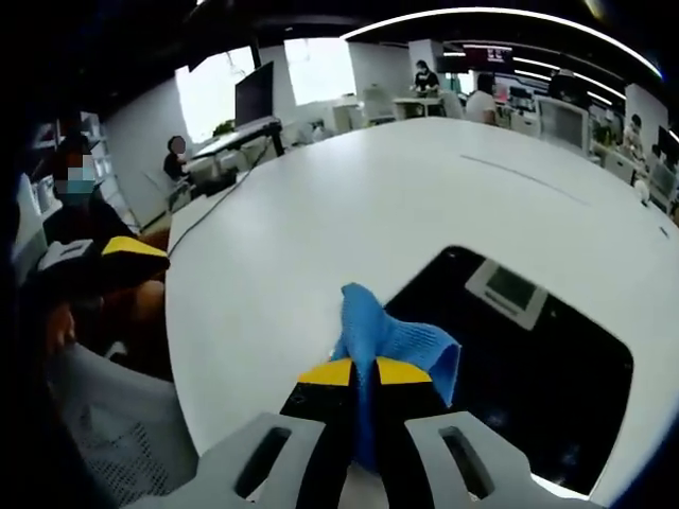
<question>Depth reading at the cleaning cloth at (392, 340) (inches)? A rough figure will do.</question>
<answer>Depth: 5 inches.</answer>
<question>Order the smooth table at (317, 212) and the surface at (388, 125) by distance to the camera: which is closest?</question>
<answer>the smooth table at (317, 212)</answer>
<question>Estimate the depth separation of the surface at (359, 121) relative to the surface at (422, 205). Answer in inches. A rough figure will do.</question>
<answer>Roughly 133 inches.</answer>
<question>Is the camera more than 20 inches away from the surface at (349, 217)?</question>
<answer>No.</answer>
